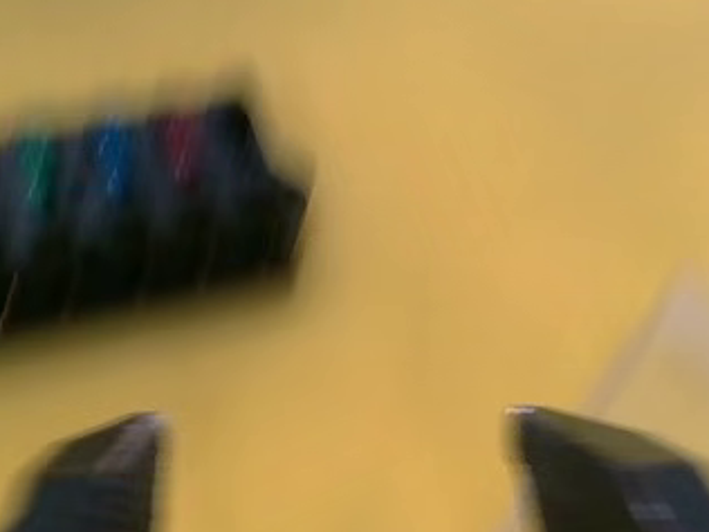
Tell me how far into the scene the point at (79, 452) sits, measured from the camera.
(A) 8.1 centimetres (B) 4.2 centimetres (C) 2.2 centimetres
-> (A) 8.1 centimetres
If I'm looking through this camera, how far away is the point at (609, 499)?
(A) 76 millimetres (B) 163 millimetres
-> (A) 76 millimetres
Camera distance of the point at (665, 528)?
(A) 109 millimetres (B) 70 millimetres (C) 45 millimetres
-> (B) 70 millimetres
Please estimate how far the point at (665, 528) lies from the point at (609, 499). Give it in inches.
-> 0.3 inches.
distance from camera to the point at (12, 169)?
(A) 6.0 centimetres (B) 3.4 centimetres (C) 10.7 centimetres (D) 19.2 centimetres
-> (D) 19.2 centimetres
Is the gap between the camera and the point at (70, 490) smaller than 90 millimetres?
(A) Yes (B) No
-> (A) Yes
